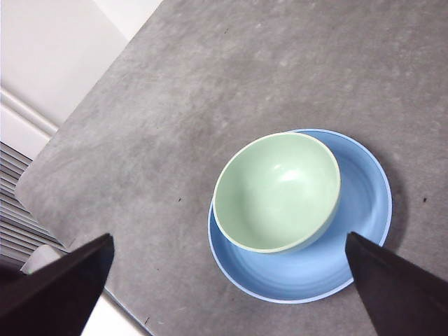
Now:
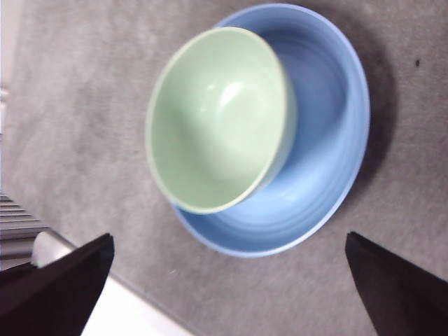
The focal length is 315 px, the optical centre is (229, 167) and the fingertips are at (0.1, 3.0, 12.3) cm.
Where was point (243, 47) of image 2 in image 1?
[311, 149]
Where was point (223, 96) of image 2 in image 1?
[282, 177]
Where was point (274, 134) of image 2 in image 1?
[321, 214]
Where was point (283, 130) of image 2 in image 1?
[330, 212]
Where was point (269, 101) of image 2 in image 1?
[317, 192]
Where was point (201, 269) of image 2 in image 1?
[212, 312]
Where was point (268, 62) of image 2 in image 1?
[327, 165]
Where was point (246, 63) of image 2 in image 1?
[308, 161]
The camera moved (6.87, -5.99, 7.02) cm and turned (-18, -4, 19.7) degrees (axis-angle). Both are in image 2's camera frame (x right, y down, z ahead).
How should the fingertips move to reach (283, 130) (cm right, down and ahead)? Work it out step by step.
Same point in image 1: (330, 212)
Lens distortion: small
With the camera's turn undone = (330, 212) rotated by (18, 4, -19.7) degrees = (350, 71)
Disparity in x = 350 - 283 = 67 px
Pixels from centre = 350 - 229 = 121 px
Depth = (focal length * move right - pixels from centre * move ahead) / disparity = (315 * 6.87 - 121 * 7.02) / 67 = (2164.05 - 849.42) / 67 = 1314.63 / 67 = 19.6 cm
Right of the camera = (x - centre x) * depth / focal length = (283 - 229) * 19.6 / 315 = 3.4 cm
Down from the camera = (y - centre y) * depth / focal length = (130 - 167) * 19.6 / 315 = -2.3 cm
From the fingertips = (right, down, depth) - fingertips = (3.4, -2.3, 19.6) - (0.1, 3.0, 12.3) = (3.3, -5.3, 7.3) cm
Between the fingers? no
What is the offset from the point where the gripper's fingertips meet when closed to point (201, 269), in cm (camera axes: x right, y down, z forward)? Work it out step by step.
Same point in image 1: (212, 312)
Lens distortion: small
With the camera's turn undone = (212, 312) rotated by (18, 4, -19.7) degrees = (264, 200)
Disparity in y = 200 - 269 = -69 px
Pixels from centre = 200 - 167 = 33 px
Depth = (focal length * move down - pixels from centre * move ahead) / disparity = (315 * (-5.99) - 33 * 7.02) / (-69) = (-1886.85 - 231.66) / (-69) = -2118.51 / (-69) = 30.7 cm
Right of the camera = (x - centre x) * depth / focal length = (201 - 229) * 30.7 / 315 = -2.7 cm
Down from the camera = (y - centre y) * depth / focal length = (269 - 167) * 30.7 / 315 = 9.9 cm
From the fingertips = (right, down, depth) - fingertips = (-2.7, 9.9, 30.7) - (0.1, 3.0, 12.3) = (-2.8, 6.9, 18.4) cm
Between the fingers? no
